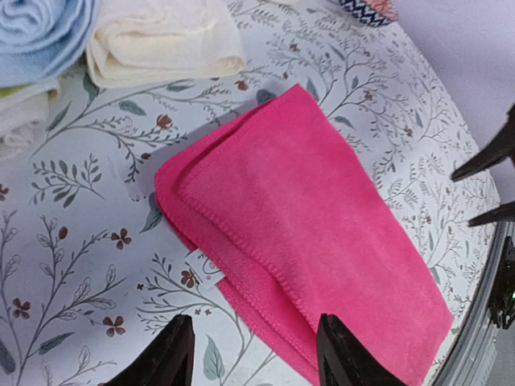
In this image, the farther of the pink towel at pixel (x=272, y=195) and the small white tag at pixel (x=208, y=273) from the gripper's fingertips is the pink towel.
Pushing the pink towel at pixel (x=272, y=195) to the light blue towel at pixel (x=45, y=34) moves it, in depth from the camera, closer
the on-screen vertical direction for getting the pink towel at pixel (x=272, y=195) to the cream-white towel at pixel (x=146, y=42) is up
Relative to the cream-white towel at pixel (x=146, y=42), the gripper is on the right.
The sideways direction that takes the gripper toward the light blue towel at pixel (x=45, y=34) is left.
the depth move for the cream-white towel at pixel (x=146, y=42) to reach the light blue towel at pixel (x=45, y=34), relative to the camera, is closer
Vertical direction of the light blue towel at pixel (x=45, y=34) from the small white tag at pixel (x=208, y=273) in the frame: up
